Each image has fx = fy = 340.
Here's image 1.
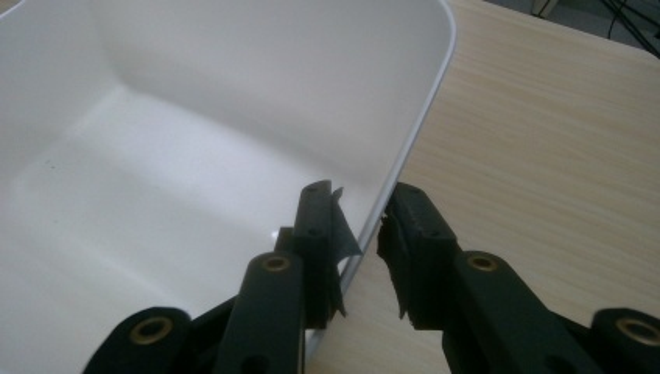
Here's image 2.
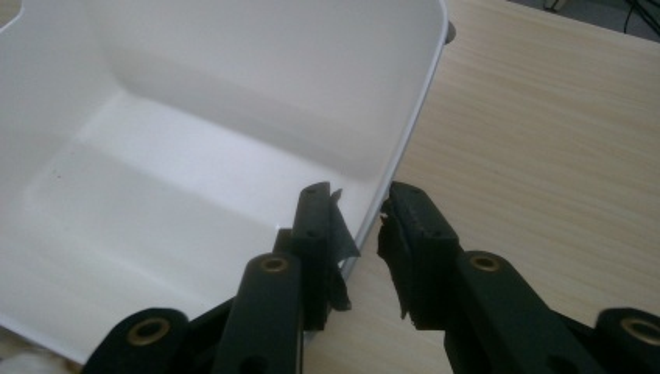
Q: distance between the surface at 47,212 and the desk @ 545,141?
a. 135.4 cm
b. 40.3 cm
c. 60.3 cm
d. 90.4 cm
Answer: b.
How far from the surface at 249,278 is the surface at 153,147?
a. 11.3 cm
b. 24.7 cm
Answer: b.
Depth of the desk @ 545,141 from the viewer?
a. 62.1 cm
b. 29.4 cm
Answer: b.
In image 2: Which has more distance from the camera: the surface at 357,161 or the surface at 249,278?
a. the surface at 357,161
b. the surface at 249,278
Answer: a.
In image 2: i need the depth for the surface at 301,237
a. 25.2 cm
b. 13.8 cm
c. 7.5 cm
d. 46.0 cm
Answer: c.
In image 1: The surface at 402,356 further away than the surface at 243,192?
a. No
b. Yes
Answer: a.
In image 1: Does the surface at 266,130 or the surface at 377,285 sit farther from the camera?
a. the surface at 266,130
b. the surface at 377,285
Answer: a.
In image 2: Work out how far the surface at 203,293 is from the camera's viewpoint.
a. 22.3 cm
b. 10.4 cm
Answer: a.
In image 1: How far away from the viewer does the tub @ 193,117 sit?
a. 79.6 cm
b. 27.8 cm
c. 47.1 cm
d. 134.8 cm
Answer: b.
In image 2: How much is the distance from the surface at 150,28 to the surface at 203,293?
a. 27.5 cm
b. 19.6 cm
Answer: b.
